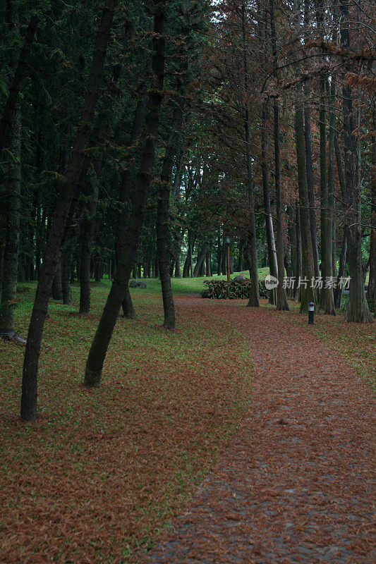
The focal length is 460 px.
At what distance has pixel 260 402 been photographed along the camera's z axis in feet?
24.1

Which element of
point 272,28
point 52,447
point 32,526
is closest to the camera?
point 32,526

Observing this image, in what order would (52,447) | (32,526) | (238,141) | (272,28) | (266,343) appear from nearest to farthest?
1. (32,526)
2. (52,447)
3. (266,343)
4. (272,28)
5. (238,141)

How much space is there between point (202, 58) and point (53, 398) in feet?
55.0

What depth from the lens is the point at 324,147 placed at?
19688 millimetres

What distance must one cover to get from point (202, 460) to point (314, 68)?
523 centimetres

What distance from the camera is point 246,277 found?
3688cm

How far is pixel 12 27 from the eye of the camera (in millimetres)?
9711

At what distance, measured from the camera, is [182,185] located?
40500mm

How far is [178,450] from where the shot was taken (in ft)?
17.4

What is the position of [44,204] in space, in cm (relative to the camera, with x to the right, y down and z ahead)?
(-625, -340, 2030)

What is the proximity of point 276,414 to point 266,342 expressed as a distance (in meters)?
6.36

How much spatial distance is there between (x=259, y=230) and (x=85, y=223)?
19.6 meters

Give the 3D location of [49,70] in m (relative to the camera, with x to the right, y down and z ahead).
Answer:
(-3.65, -5.55, 12.20)

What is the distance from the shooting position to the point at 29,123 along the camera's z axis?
13.4 meters

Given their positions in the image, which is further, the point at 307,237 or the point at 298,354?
the point at 307,237

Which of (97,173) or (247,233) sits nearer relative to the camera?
(97,173)

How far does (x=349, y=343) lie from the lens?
12586 mm

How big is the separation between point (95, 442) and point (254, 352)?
6.77m

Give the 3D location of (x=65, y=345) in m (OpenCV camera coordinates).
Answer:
(-2.82, 1.47, 10.73)

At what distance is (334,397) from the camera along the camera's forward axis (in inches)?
298

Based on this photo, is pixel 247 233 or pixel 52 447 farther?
pixel 247 233

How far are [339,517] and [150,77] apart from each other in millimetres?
6470
